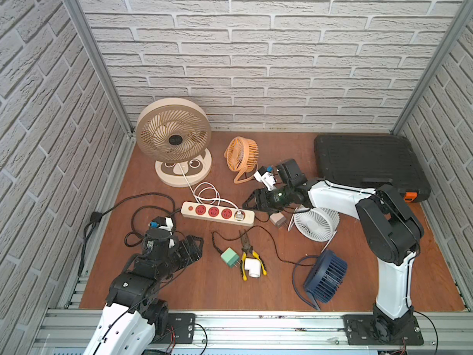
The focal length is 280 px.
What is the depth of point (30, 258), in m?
0.711
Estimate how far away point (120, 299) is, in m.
0.540
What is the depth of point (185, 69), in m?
1.037
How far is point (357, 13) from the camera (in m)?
0.880
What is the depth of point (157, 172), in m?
1.063
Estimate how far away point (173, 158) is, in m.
0.959
